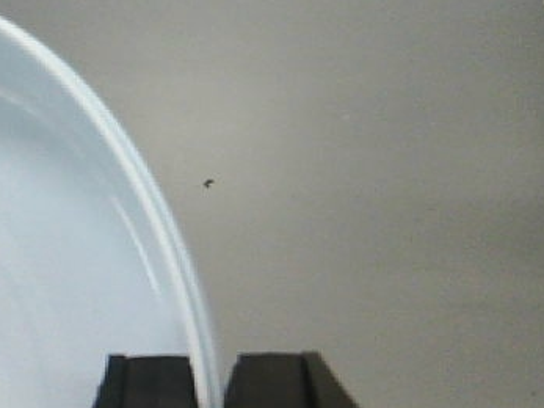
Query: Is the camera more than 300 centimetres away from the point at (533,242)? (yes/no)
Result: no
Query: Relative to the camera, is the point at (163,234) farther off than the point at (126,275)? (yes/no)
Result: no
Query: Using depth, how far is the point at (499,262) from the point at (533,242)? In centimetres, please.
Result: 7.5 centimetres
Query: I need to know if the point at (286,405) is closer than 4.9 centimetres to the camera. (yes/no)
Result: no
